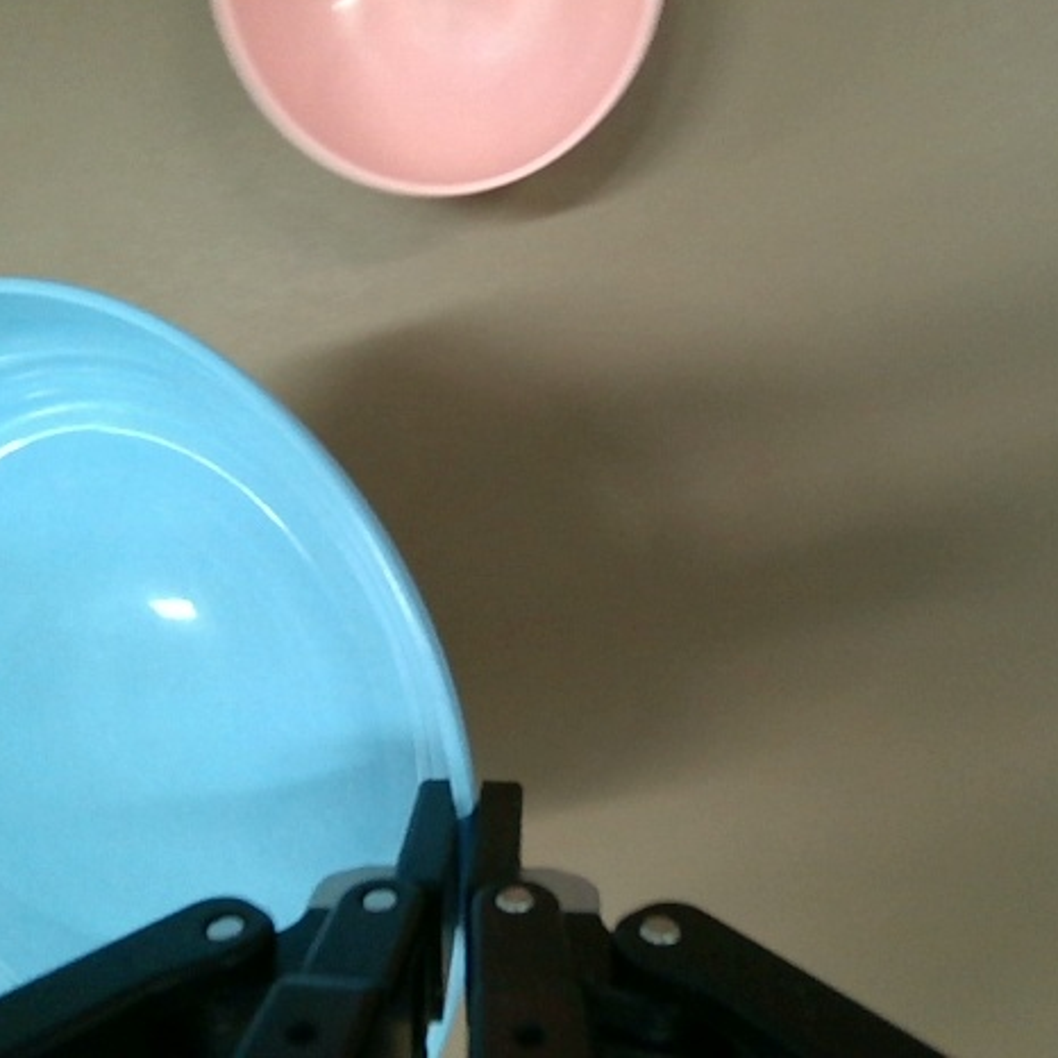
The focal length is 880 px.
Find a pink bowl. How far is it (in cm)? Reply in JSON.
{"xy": [439, 71], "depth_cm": 30.1}
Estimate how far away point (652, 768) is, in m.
0.376
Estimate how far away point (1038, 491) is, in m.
0.336
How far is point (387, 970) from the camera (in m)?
0.100
